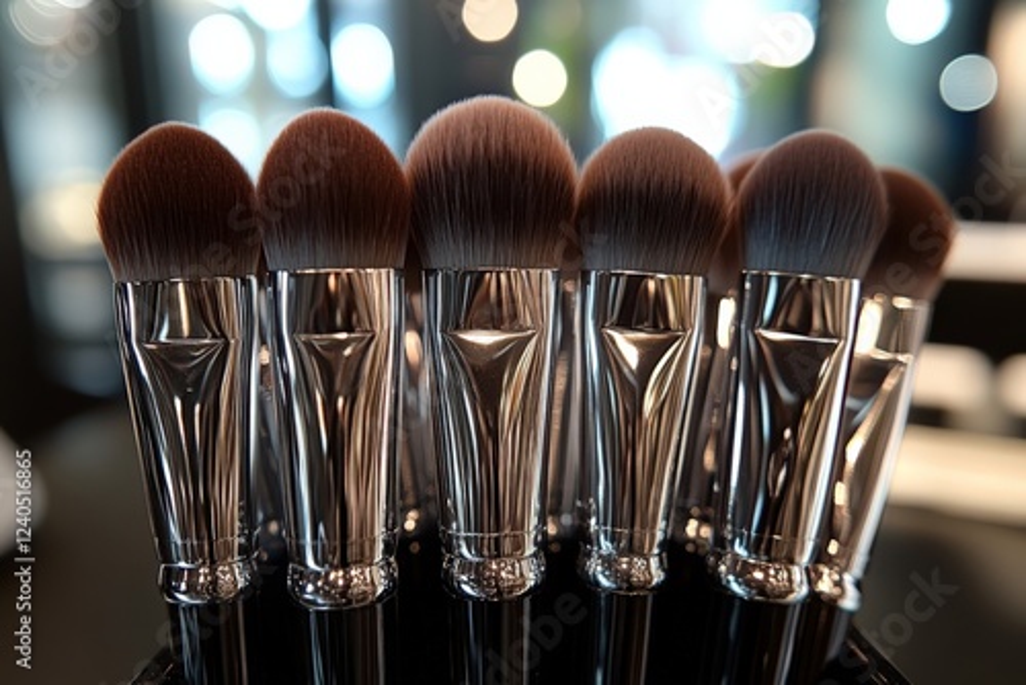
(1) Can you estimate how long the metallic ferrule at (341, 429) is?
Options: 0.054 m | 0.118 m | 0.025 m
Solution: 0.054 m
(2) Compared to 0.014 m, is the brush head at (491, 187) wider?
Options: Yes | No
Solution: Yes
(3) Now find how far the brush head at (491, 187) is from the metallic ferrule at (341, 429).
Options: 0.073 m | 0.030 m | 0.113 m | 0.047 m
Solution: 0.047 m
